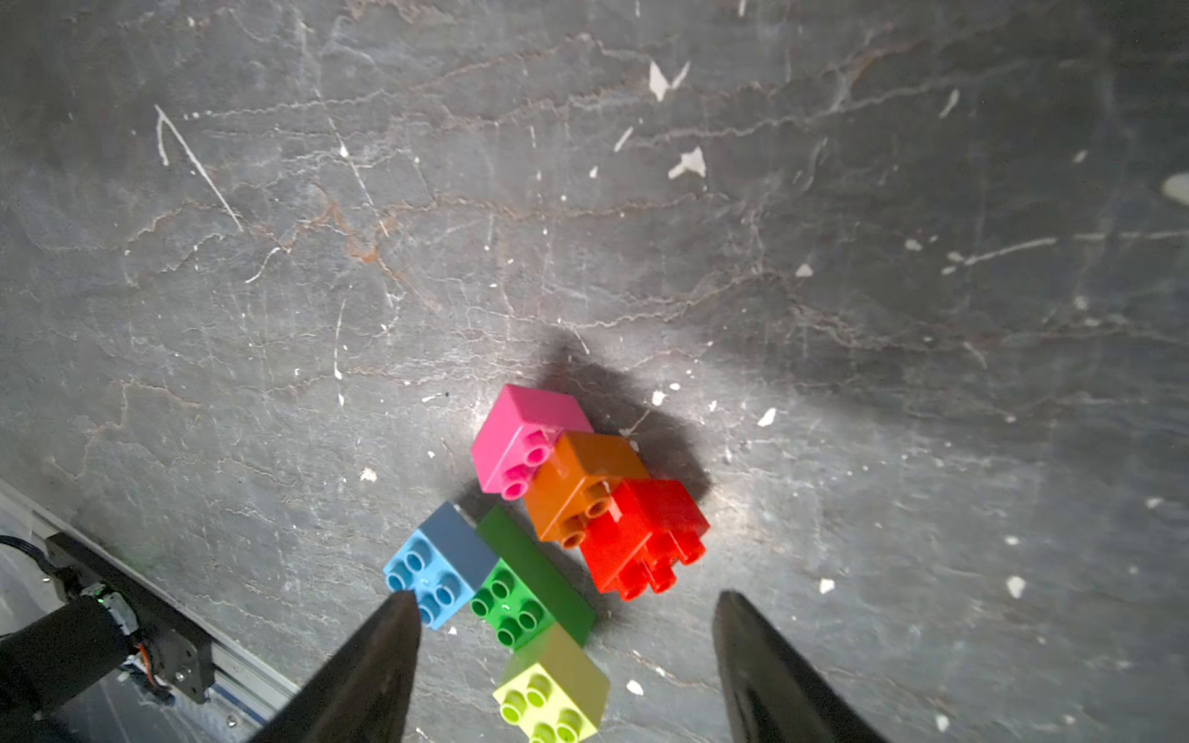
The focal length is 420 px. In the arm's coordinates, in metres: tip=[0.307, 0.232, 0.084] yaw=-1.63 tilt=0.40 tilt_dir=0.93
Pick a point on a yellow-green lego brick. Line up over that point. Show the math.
Yellow-green lego brick: at (551, 695)
Going straight down, the gripper lands at: (619, 510)
Offset right in the picture ≈ -0.023 m
Offset up in the picture ≈ -0.074 m
Picture right, in the arm's axes = (cos(yaw), sin(yaw)) = (cos(-1.63), sin(-1.63)) = (-0.059, -0.998)
Picture up, in the arm's axes = (-sin(yaw), cos(yaw)) = (0.998, -0.059)
Move = offset right · picture right + offset up · picture up = -0.023 · (-0.059, -0.998) + (-0.074) · (0.998, -0.059) = (-0.072, 0.027) m
New position = tip + move = (0.307, 0.232) + (-0.072, 0.027) = (0.235, 0.259) m
Distance to move = √((-0.072)² + 0.027²) = 0.077 m
Lined up before moving (within 0.02 m)? 0.077 ≥ 0.02, so no
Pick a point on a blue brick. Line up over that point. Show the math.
Blue brick: at (443, 563)
Going straight down, the gripper lands at: (619, 510)
Offset right in the picture ≈ -0.066 m
Offset up in the picture ≈ -0.033 m
Picture right, in the arm's axes = (cos(yaw), sin(yaw)) = (cos(-1.63), sin(-1.63)) = (-0.059, -0.998)
Picture up, in the arm's axes = (-sin(yaw), cos(yaw)) = (0.998, -0.059)
Move = offset right · picture right + offset up · picture up = -0.066 · (-0.059, -0.998) + (-0.033) · (0.998, -0.059) = (-0.029, 0.068) m
New position = tip + move = (0.307, 0.232) + (-0.029, 0.068) = (0.278, 0.300) m
Distance to move = √((-0.029)² + 0.068²) = 0.074 m
Lined up before moving (within 0.02 m)? 0.074 ≥ 0.02, so no
